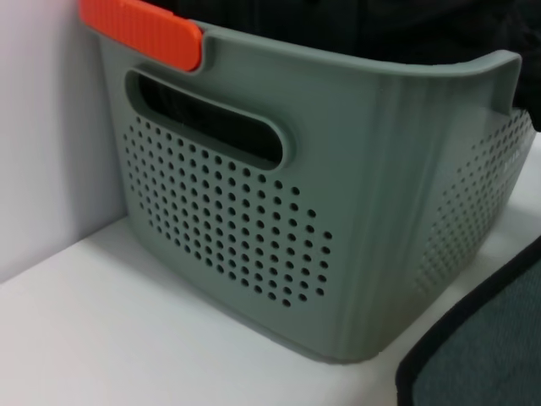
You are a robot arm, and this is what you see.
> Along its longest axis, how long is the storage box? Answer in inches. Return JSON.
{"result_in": 12}
